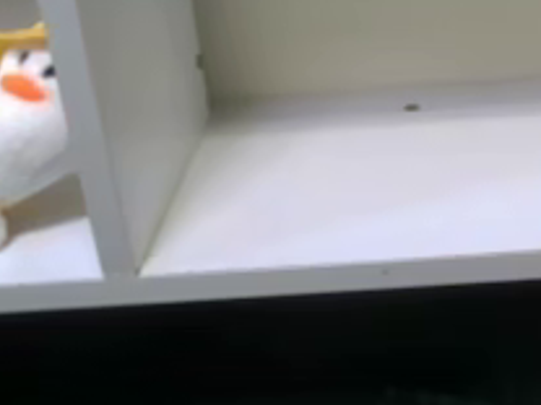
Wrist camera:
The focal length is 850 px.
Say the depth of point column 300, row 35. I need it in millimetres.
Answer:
about 477 mm
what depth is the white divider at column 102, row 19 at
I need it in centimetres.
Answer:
about 30.8 cm
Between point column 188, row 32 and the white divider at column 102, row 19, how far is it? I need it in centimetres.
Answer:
about 14.3 cm
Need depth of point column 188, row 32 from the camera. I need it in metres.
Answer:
about 0.449 m
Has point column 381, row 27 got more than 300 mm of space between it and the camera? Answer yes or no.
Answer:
yes
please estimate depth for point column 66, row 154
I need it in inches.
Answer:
about 13.4 in
